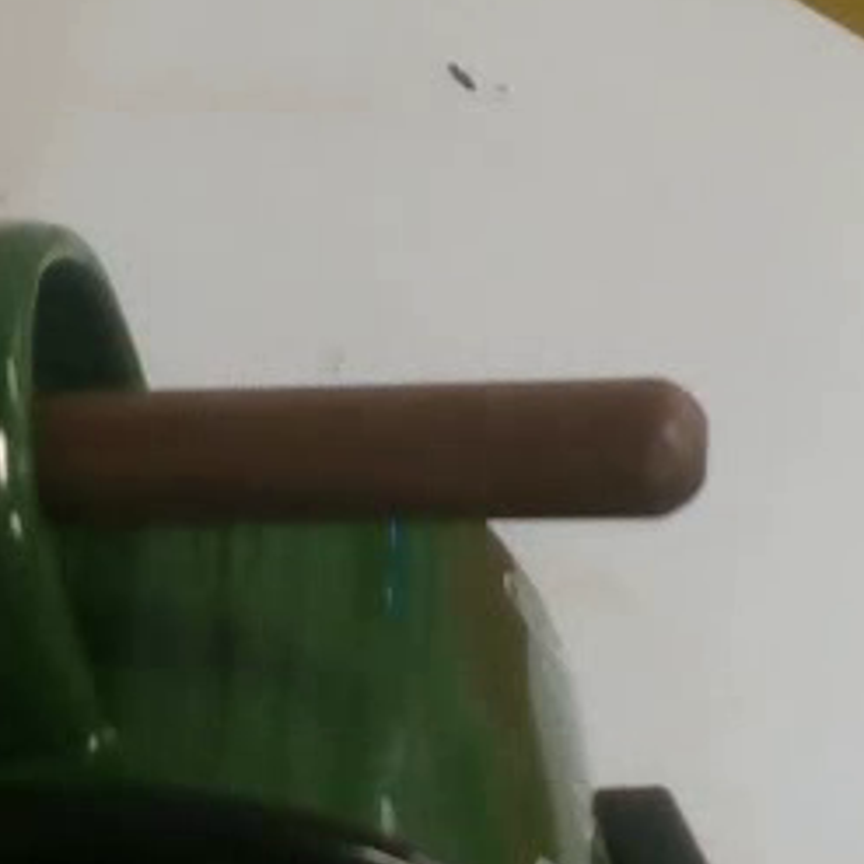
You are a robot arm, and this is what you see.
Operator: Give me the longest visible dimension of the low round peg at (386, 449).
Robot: 4.5 centimeters end to end.
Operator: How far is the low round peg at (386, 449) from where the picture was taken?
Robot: 14.0 centimeters.
